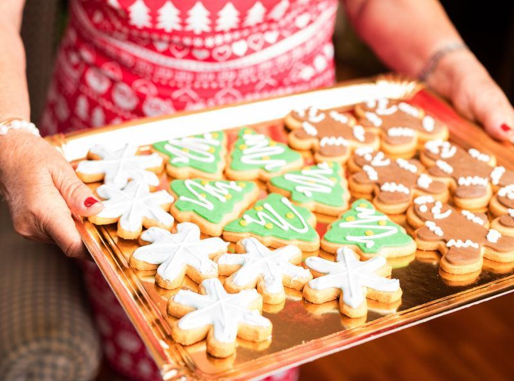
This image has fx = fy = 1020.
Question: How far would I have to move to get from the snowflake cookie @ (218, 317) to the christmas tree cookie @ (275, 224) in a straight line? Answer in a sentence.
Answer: The Euclidean distance from the snowflake cookie @ (218, 317) to the christmas tree cookie @ (275, 224) measures 13.0 centimeters.

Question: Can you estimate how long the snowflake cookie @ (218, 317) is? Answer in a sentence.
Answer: Along its longest axis, the snowflake cookie @ (218, 317) measures 7.1 centimeters.

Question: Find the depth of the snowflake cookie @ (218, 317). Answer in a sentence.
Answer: From the lens, the snowflake cookie @ (218, 317) is about 69.7 centimeters away.

